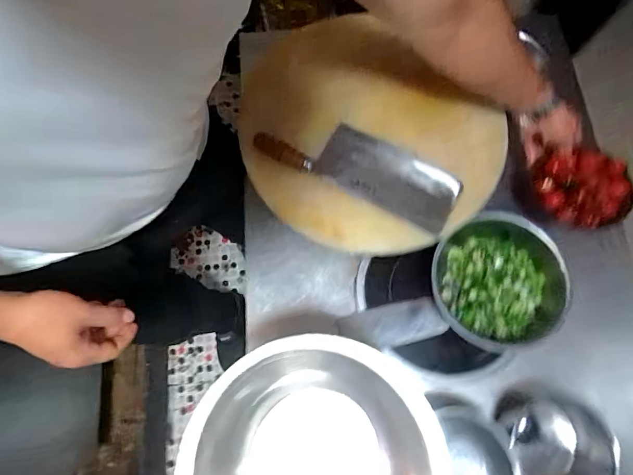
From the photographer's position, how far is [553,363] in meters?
0.863

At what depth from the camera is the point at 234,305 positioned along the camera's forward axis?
4.860ft

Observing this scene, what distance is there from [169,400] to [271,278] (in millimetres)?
1014

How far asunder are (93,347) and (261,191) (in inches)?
12.99

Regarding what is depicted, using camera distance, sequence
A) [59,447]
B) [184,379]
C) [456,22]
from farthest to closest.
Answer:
[184,379] → [59,447] → [456,22]

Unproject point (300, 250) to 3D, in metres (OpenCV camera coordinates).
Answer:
(-0.030, 0.025, 0.752)

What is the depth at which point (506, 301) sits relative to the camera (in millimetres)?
690

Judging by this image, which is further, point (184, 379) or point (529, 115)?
point (184, 379)

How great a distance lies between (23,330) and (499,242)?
2.425 feet

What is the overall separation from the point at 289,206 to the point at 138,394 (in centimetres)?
123.4

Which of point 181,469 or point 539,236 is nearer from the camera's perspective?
point 181,469

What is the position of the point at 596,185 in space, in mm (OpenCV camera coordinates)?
(494, -91, 690)

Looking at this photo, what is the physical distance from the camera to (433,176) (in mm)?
661

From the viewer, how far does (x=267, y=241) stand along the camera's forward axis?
744 mm

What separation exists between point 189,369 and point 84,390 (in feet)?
1.176

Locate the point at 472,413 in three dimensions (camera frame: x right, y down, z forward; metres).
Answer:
(0.250, 0.281, 0.627)

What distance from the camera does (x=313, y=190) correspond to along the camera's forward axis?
62.9 cm

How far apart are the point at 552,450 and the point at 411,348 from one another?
28.4 cm

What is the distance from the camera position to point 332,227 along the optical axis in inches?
24.24

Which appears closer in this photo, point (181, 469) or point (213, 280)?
point (181, 469)

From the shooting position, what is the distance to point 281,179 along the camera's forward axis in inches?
25.03

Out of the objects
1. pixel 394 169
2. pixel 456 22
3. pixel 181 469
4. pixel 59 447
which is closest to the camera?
pixel 181 469

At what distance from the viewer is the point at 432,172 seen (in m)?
0.663
